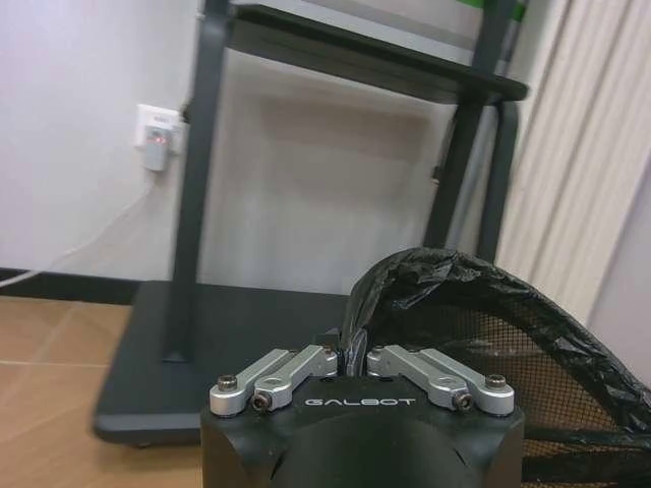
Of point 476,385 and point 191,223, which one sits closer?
point 476,385

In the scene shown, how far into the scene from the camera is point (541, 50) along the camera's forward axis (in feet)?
2.58

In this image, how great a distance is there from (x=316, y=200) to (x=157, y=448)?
1.895ft

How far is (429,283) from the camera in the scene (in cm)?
25.6

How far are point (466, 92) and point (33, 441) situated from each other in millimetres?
837

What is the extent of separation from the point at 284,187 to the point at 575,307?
2.536 feet

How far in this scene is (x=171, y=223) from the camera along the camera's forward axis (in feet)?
2.82

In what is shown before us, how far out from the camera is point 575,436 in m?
0.26

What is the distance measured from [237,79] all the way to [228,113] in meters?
0.07

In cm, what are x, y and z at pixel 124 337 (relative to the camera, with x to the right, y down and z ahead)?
(-31.7, 13.6, 62.4)

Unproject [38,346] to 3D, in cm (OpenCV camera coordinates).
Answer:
(-50.7, 16.8, 69.7)

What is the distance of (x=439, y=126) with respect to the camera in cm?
93.2

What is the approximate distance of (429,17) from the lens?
85.0 centimetres

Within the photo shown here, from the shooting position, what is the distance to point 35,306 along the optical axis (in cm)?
81.1

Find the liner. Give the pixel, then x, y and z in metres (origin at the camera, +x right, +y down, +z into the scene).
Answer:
(427, 280), at (0.063, 0.019, 0.253)

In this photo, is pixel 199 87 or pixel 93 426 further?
pixel 199 87

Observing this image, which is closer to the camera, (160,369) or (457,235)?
(160,369)

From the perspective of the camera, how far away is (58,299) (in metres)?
0.85
